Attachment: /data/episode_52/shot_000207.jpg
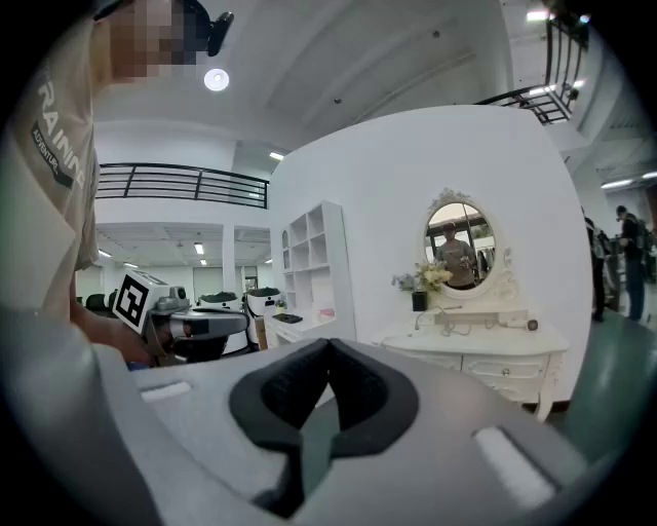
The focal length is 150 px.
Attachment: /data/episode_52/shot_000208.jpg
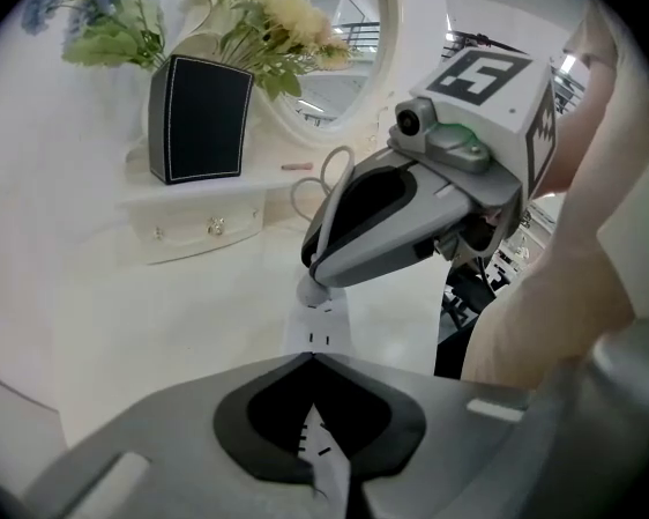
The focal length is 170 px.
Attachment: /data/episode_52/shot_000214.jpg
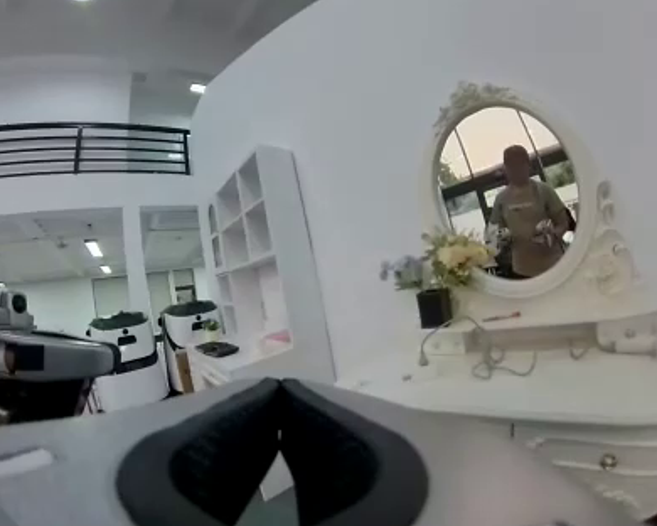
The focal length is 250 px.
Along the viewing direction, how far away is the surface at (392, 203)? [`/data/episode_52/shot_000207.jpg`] Close to 4.3 ft.
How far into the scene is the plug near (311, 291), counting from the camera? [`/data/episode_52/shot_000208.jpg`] Roughly 0.4 ft.
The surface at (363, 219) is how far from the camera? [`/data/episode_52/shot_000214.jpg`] It's about 4.3 ft away.
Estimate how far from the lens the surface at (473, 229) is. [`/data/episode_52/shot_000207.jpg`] 2.8 ft from the camera.
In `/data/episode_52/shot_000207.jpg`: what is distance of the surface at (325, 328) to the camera About 4.6 ft.
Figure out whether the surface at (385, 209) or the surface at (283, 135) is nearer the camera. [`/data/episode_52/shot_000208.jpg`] The surface at (385, 209) is closest.
